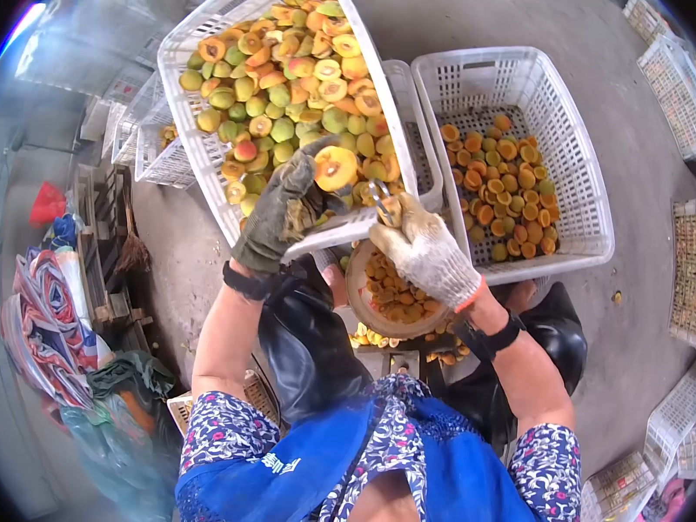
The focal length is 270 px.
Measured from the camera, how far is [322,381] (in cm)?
39.8

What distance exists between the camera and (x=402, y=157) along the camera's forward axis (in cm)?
33.1

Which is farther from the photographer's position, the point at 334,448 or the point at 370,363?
the point at 370,363

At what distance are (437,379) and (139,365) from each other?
1.337 metres

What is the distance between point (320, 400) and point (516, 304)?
0.531 meters

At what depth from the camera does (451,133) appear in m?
0.672

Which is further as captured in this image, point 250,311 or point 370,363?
point 370,363

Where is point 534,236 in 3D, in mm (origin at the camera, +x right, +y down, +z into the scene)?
(502, -72, 596)

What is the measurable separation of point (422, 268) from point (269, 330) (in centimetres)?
26.9

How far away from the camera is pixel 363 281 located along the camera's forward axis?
0.686 meters

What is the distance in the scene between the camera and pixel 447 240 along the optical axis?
254 millimetres

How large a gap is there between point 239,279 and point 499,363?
1.036 ft

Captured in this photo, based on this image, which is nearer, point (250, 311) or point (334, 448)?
point (334, 448)

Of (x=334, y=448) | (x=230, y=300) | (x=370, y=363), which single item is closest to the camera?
(x=334, y=448)

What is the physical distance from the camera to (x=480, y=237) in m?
0.683

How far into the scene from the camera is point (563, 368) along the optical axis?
0.249 meters

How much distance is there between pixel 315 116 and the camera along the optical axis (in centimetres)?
46.3

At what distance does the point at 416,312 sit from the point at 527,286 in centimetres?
31.0

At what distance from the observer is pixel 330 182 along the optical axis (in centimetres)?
28.7

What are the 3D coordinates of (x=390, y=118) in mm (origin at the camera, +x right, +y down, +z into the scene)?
(55, -187, 313)

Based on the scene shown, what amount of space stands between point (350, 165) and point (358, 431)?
0.284 metres

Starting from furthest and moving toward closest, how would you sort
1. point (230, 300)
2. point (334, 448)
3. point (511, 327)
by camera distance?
1. point (230, 300)
2. point (511, 327)
3. point (334, 448)

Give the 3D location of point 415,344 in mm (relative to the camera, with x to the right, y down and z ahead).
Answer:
(207, 255, 774)
